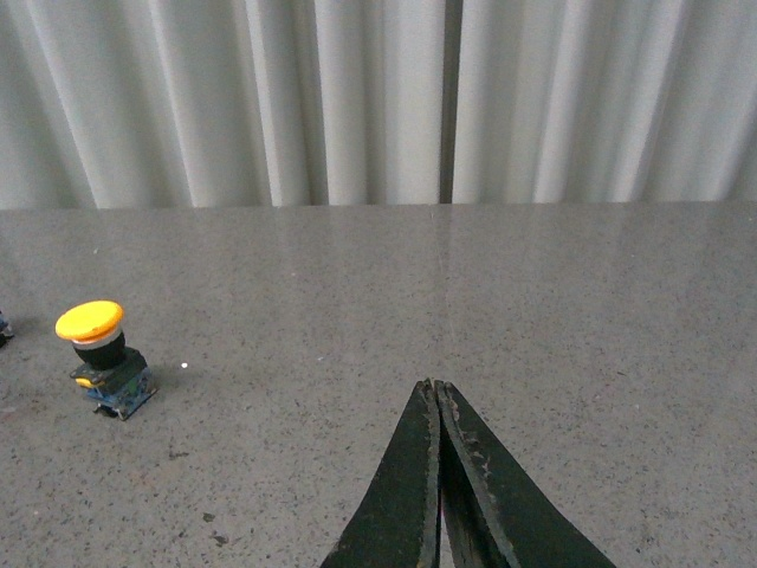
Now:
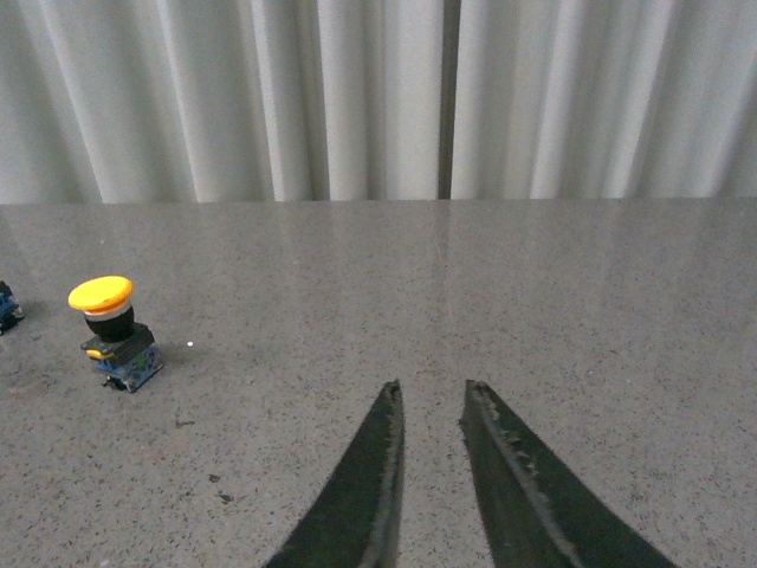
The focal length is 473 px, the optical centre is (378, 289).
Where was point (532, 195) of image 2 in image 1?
[536, 200]
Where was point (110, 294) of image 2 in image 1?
[99, 321]
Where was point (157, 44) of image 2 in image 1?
[150, 45]
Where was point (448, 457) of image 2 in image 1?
hidden
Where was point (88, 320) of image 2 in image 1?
[76, 348]
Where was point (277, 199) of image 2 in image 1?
[274, 204]
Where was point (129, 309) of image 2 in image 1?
[119, 335]
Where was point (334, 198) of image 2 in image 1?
[333, 202]
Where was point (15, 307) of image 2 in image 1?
[5, 325]
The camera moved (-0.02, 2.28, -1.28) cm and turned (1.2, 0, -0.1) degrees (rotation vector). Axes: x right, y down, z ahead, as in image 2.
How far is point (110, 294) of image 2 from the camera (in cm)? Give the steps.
Match in image 1: (99, 321)
Lens distortion: small
With the camera's turn undone = (99, 321) rotated by (-1.2, 0, 0.1) degrees = (98, 330)
Shift in y = 330 − 294 = 36 px
Pixels from centre = 330 − 289 = 41 px
Depth = (focal length × move down − pixels from centre × move ahead) ÷ shift = (473 × 2.28 − 41 × (-1.28)) ÷ 36 = (1078.44 − (-52.48)) ÷ 36 = 1130.92 ÷ 36 = 31.4 cm
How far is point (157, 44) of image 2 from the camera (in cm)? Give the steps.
Match in image 1: (150, 45)
Lens distortion: small
With the camera's turn undone = (150, 45) rotated by (-1.2, 0, 0.1) degrees = (153, 57)
Shift in y = 57 − 44 = 13 px
Pixels from centre = 57 − 289 = -232 px
Depth = (focal length × move down − pixels from centre × move ahead) ÷ shift = (473 × 2.28 − (-232) × (-1.28)) ÷ 13 = (1078.44 − 296.96) ÷ 13 = 781.48 ÷ 13 = 60.1 cm
